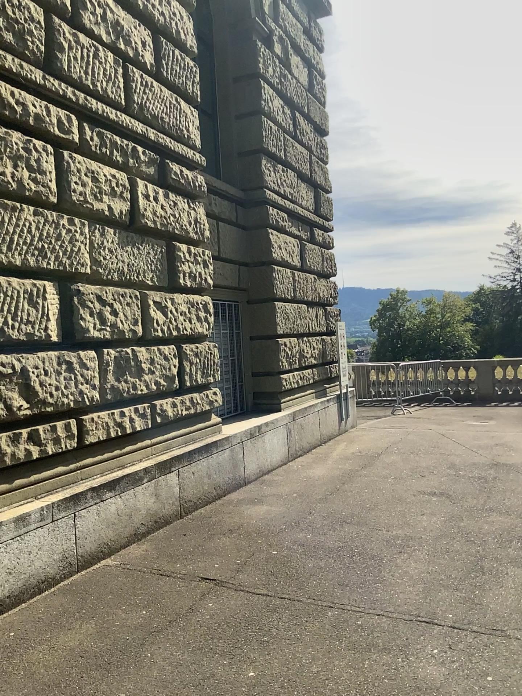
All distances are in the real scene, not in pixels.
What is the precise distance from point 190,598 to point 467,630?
159 cm

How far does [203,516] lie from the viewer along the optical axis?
4.99m

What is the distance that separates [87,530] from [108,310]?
1.72 meters

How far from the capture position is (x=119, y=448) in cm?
478

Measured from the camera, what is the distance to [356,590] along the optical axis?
11.7 ft

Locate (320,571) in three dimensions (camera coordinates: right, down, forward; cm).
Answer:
(41, 153, 385)

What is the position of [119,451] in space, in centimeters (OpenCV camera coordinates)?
(-115, 91, 476)

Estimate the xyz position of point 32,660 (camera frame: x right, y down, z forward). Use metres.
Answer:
(-1.14, 1.60, 2.90)

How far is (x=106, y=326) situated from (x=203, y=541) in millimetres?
1868

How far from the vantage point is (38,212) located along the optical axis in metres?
4.09

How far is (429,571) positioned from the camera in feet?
12.5

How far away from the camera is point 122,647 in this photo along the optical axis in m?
3.00

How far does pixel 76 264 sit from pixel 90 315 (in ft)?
1.36

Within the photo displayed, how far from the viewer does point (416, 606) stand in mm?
3344

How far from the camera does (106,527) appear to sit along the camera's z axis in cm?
427

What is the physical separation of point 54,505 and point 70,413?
67 centimetres

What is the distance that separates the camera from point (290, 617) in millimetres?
3275
